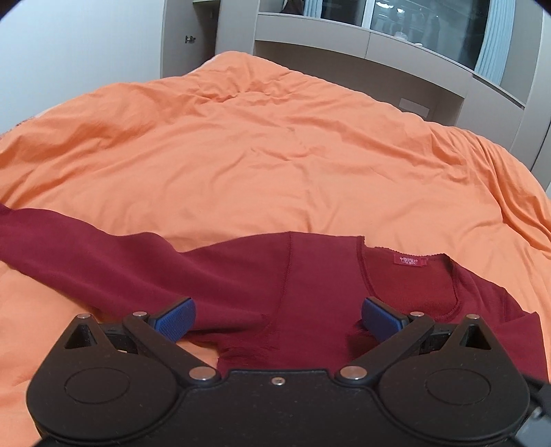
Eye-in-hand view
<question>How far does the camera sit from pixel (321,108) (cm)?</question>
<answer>about 76 centimeters</answer>
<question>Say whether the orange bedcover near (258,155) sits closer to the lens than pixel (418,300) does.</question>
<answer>no</answer>
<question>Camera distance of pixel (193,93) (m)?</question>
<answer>about 0.65 meters</answer>
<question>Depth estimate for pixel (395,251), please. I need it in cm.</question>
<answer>about 37 centimeters</answer>
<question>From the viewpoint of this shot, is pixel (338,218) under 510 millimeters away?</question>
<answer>yes</answer>
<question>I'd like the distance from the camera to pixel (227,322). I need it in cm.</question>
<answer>about 23 centimeters</answer>
